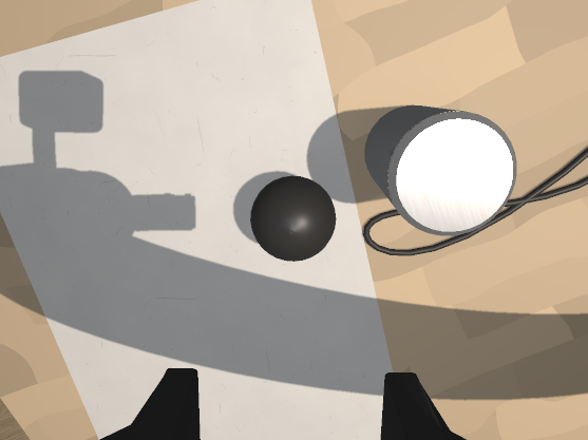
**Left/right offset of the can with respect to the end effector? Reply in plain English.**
0.084 m right to line up with the can.

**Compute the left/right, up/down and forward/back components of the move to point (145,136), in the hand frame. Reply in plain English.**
Approximately 0.124 m left, 0.055 m up and 0.260 m forward.

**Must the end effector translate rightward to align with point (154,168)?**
No.

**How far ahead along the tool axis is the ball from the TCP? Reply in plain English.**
0.194 m ahead.

